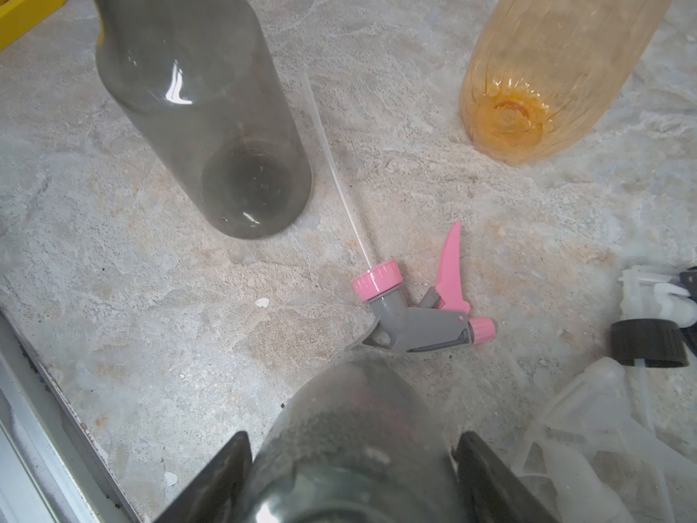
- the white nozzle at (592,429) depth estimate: 16.9 cm
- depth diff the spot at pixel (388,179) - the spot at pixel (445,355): 4.0 cm
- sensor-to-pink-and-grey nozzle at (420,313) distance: 18.0 cm
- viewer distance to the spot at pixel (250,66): 13.0 cm
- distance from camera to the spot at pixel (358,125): 24.3 cm
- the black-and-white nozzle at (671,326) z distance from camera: 16.3 cm
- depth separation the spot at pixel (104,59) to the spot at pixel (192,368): 7.4 cm
